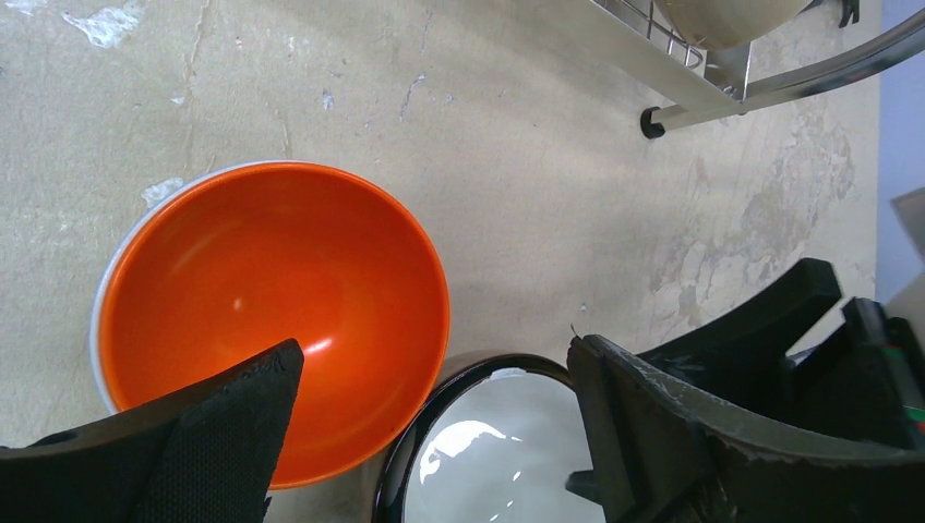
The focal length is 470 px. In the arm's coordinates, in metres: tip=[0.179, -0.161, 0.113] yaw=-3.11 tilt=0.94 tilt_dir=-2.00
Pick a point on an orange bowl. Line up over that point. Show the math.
Orange bowl: pixel (262, 283)
Going straight down, the gripper lands at: (380, 323)
Error right in the image ≈ -0.045 m
Error up in the image ≈ 0.016 m
Image right, in the arm's axes = (cos(yaw), sin(yaw)) = (cos(-3.11), sin(-3.11)) = (-1.000, -0.032)
Image up, in the arm's axes = (-sin(yaw), cos(yaw)) = (0.032, -1.000)
Move = error right × image right + error up × image up = -0.045 × (-1.000, -0.032) + 0.016 × (0.032, -1.000) = (0.046, -0.015) m
Target = tip + move = (0.179, -0.161) + (0.046, -0.015) = (0.225, -0.176) m
Distance to move = √(0.046² + (-0.015)²) = 0.048 m
Lined up before the move (within 0.02 m)? 0.048 ≥ 0.02, so no
